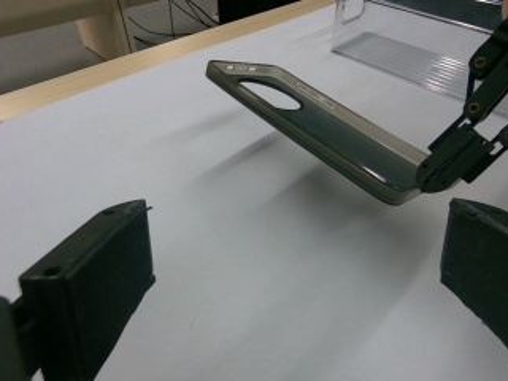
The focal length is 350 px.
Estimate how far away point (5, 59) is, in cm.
184.7
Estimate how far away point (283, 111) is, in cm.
21.0
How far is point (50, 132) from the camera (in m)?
0.310
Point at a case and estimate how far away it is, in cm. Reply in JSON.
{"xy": [315, 129], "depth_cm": 21.2}
